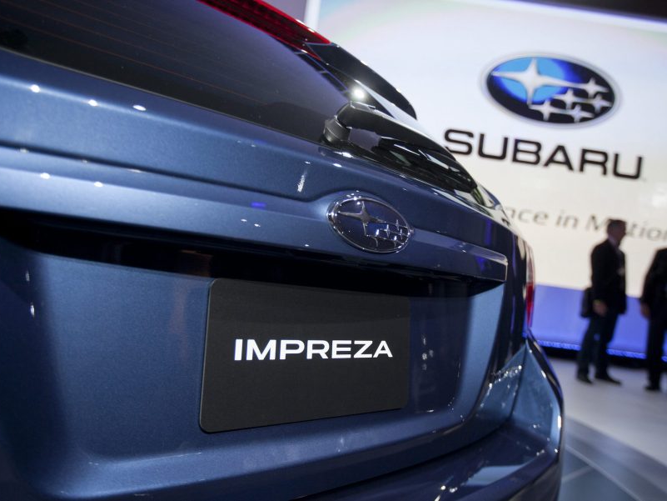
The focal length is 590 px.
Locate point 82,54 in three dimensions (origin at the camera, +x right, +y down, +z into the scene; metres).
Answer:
(-0.30, -0.23, 0.71)

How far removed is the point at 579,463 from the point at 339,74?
2423 millimetres

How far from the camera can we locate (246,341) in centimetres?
71

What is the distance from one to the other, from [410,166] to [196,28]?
0.42 meters

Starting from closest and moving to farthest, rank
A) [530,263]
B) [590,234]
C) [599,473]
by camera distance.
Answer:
1. [530,263]
2. [599,473]
3. [590,234]

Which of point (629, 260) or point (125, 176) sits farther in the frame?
point (629, 260)

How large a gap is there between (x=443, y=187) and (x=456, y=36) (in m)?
6.08

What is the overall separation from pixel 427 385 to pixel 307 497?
27cm

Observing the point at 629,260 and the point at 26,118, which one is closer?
the point at 26,118

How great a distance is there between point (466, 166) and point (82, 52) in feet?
20.0

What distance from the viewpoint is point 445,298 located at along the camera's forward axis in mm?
936

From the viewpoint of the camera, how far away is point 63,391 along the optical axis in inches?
23.4

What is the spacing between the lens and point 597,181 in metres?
6.62

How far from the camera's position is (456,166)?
118 cm

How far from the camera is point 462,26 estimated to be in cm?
651

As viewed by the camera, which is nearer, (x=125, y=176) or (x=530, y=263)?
(x=125, y=176)

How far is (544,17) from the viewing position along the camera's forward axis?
21.6ft

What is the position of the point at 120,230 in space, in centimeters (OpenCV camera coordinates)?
(-21, -2, 60)

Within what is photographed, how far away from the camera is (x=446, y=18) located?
6.46m

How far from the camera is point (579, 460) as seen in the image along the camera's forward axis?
2869 mm

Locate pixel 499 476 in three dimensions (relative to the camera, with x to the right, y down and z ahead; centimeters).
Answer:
(26, 36, 93)

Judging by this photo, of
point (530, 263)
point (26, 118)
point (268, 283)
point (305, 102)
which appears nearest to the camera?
point (26, 118)

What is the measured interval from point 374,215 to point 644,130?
6.94 metres
